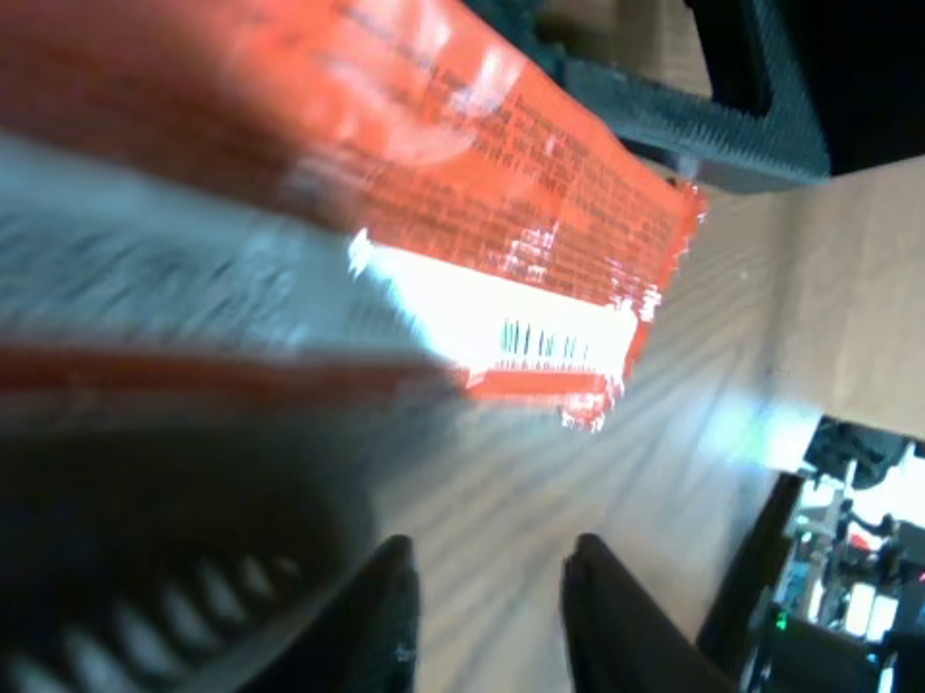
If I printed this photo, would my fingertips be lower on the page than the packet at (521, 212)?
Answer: Yes.
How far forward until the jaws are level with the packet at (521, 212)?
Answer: About 3.0 cm.
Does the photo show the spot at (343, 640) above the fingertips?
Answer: No.
